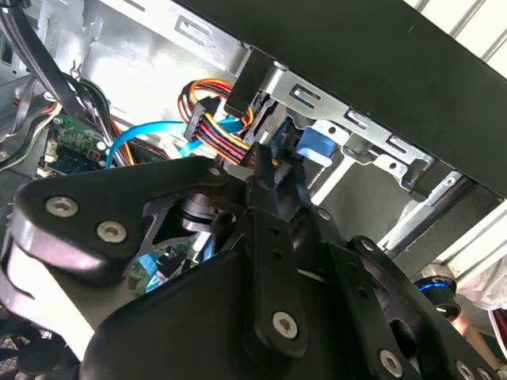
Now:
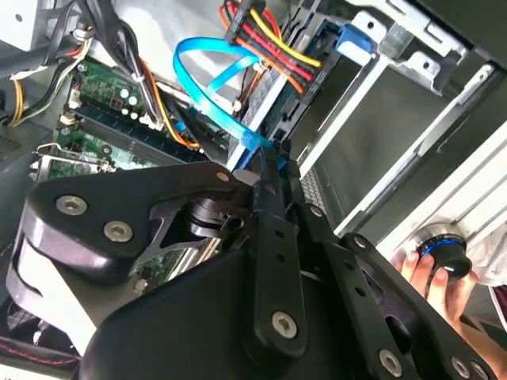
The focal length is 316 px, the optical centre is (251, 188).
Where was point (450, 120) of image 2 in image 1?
[419, 220]
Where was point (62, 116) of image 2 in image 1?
[39, 169]
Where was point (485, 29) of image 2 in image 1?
[448, 145]
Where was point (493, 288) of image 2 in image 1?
[493, 311]
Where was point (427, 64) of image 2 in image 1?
[394, 165]
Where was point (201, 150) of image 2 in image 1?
hidden
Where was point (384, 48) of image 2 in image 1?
[348, 150]
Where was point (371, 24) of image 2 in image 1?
[332, 129]
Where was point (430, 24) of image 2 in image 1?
[392, 137]
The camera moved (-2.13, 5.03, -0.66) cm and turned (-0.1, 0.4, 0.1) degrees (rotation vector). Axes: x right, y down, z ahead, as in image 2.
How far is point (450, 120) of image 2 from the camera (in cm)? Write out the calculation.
In image 1: (419, 220)
Lens distortion: small
Without the rotation = (419, 220) rotated by (0.1, -0.4, -0.1) degrees = (416, 219)
Disparity in y = 219 − 120 = 99 px
Pixels from centre = 219 − 188 = 31 px
Depth = (focal length × move down − pixels from centre × move ahead) ÷ disparity = (316 × 5.03 − 31 × (-0.66)) ÷ 99 = (1589.48 − (-20.46)) ÷ 99 = 1609.94 ÷ 99 = 16.3 cm
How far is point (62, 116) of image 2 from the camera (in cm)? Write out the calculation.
In image 1: (39, 169)
Lens distortion: small
Without the rotation = (39, 169) rotated by (0.1, -0.4, -0.1) degrees = (36, 169)
Disparity in y = 169 − 116 = 53 px
Pixels from centre = 169 − 188 = -19 px
Depth = (focal length × move down − pixels from centre × move ahead) ÷ disparity = (316 × 5.03 − (-19) × (-0.66)) ÷ 53 = (1589.48 − 12.54) ÷ 53 = 1576.94 ÷ 53 = 29.8 cm
